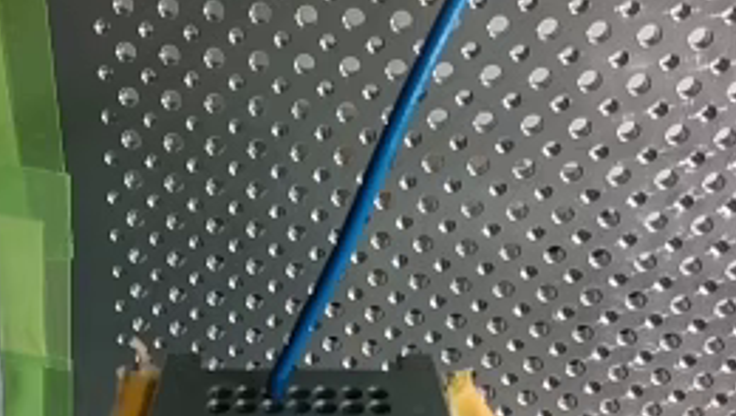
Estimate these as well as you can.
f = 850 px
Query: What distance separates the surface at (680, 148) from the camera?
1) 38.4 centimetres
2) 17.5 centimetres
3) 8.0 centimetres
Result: 1)
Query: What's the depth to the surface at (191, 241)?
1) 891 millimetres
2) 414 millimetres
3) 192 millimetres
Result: 2)
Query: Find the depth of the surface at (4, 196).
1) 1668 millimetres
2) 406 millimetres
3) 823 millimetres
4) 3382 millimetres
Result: 2)
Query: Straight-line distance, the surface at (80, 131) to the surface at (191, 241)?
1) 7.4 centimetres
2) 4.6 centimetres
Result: 1)
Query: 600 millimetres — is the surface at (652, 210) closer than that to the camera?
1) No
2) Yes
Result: 2)
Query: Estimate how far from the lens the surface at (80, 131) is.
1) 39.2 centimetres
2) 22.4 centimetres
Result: 1)
